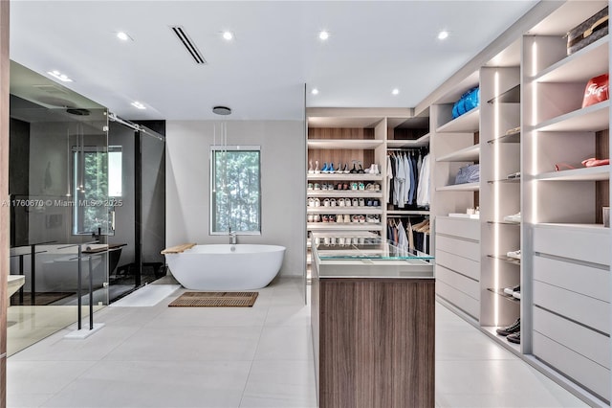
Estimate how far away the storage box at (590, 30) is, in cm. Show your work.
Opposite edges: (608, 6), (567, 55)
True size parallel to the image plane: about 39.4 cm
Apparent size = sqrt((608 - 567)^2 + (55 - 6)^2) = 64 px
Focal length: about 340 px
Distance from the camera = focal length * true size / apparent size = 340 * 39.4 / 64 = 209.3 cm
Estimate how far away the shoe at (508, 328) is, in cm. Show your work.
Opposite edges: (496, 333), (520, 321)
True size parallel to the image plane: about 22.2 cm
Apparent size = sqrt((520 - 496)^2 + (333 - 321)^2) = 27 px
Distance from the camera = focal length * true size / apparent size = 340 * 22.2 / 27 = 279.6 cm
